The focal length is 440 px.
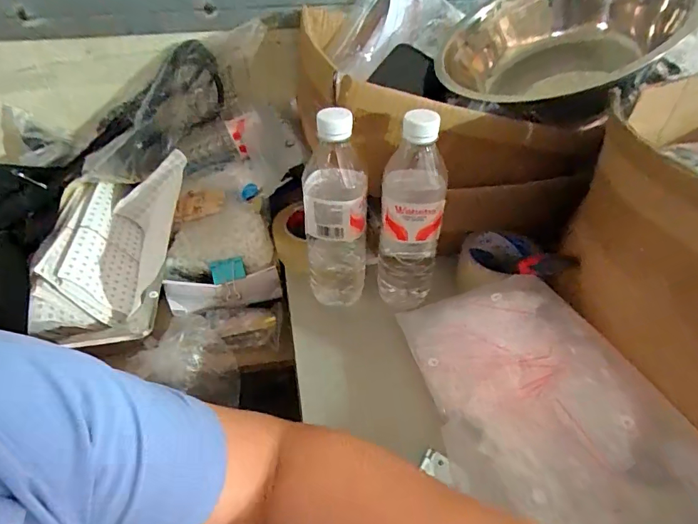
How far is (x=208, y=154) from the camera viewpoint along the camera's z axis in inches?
27.26

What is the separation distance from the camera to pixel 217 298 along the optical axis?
0.582m

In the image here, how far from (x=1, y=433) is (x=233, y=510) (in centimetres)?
15.3

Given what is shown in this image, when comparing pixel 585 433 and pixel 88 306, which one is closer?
pixel 585 433

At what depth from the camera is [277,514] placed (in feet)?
0.970

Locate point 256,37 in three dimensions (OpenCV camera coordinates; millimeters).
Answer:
(-127, -309, 599)

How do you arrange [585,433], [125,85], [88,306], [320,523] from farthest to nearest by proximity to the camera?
[125,85], [88,306], [585,433], [320,523]

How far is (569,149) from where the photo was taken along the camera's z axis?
0.513 m

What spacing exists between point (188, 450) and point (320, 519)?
102 millimetres

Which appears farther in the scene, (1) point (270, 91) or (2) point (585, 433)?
(1) point (270, 91)

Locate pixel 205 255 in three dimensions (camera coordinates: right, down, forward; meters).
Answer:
(-0.196, -0.009, 0.591)

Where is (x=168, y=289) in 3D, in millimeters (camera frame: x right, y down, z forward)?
(-240, 36, 577)

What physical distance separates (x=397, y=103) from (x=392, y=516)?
0.353m

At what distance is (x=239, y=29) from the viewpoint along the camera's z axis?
61.7cm

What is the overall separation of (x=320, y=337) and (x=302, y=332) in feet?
0.081

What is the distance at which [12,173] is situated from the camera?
0.560m

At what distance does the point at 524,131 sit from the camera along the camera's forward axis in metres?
0.473

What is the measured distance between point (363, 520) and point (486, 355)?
209 mm

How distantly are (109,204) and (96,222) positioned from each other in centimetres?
4.2

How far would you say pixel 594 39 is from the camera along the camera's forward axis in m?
0.508

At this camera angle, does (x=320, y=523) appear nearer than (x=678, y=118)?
Yes

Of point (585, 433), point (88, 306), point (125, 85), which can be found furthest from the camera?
point (125, 85)

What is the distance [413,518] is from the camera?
0.277m
